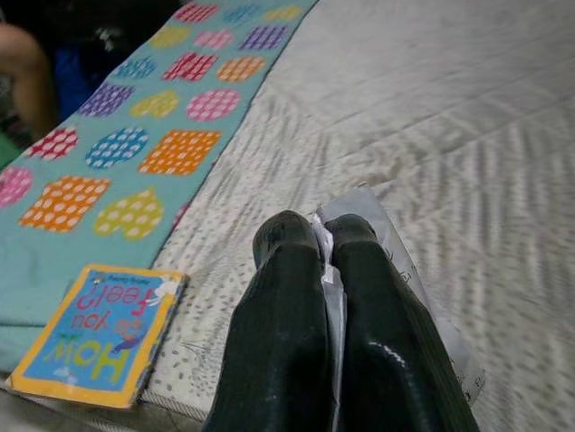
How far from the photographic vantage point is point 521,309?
42.7 cm

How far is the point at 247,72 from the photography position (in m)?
0.924

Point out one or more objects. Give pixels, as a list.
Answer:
- thin silvery-white wrapper (397, 261)

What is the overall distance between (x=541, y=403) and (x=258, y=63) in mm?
880

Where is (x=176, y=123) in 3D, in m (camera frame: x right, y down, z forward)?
(-0.249, -0.206, 0.818)

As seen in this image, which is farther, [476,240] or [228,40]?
[228,40]

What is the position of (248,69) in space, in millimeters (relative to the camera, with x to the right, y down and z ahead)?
(-99, -373, 930)

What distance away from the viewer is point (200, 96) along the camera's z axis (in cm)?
87.8

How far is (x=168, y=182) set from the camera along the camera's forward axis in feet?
2.252

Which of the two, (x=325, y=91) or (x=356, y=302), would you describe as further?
(x=325, y=91)

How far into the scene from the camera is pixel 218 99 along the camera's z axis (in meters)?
0.856

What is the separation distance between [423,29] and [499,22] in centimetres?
17.9

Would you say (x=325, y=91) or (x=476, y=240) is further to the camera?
(x=325, y=91)

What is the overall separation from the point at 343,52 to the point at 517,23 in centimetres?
42.2

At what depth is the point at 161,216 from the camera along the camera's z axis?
62.8cm

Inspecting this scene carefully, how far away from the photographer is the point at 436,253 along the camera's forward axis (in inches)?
19.47

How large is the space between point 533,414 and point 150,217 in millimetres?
579

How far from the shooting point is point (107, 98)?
37.28 inches
